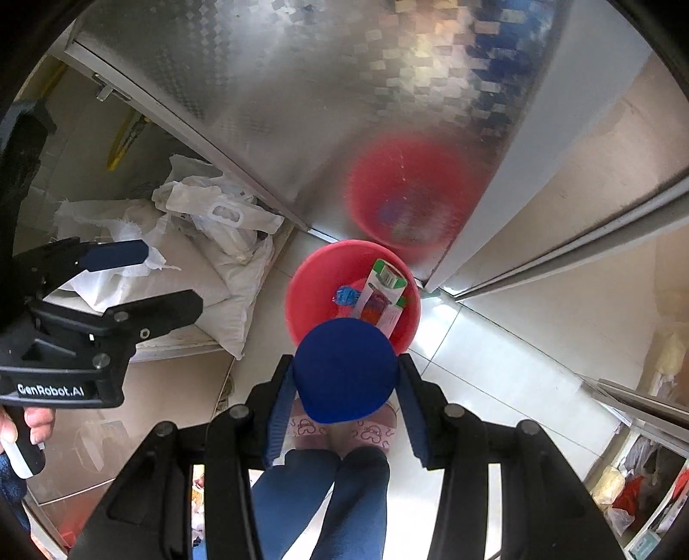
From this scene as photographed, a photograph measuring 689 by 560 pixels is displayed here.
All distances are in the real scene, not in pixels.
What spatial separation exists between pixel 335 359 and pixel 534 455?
0.280 feet

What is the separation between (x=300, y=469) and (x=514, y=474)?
1.839 ft

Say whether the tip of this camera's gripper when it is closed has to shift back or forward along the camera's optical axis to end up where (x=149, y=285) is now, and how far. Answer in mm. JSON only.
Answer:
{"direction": "forward", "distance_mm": 209}

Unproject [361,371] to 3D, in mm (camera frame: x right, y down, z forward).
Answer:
(6, 32, 105)

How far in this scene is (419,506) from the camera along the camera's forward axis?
1.862 ft

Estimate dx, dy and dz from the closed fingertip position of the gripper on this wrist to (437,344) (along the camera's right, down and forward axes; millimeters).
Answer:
(221, 89, 476)

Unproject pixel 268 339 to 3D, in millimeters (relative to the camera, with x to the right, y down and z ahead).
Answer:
(-206, 121, 654)

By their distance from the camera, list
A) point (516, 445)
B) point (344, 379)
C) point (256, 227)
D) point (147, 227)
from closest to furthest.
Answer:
point (516, 445)
point (344, 379)
point (147, 227)
point (256, 227)

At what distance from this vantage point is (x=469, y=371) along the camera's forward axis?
1.894 feet

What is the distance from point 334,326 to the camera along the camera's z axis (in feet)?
0.37

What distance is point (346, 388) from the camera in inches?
4.04

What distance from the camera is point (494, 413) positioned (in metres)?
0.55

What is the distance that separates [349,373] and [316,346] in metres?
0.02

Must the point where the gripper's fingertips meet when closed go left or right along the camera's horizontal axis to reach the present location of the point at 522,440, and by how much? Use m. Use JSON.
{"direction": "right", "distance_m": 0.053}

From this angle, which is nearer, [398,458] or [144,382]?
[144,382]

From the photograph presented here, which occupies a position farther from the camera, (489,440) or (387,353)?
(387,353)

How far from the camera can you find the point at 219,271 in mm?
529

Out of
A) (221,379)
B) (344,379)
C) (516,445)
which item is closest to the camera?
(516,445)

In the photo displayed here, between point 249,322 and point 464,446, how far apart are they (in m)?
0.61

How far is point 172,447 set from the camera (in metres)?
0.05

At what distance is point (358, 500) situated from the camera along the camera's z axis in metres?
0.39

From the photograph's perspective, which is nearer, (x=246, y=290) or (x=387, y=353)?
(x=387, y=353)

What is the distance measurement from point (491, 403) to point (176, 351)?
75.8 cm

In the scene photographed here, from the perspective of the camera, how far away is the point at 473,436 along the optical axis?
6.1 centimetres

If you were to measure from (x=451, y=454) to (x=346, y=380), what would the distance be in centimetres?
5.3

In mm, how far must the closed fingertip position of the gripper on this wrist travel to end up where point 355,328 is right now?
27

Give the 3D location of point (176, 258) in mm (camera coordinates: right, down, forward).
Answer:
(-311, -64, 401)
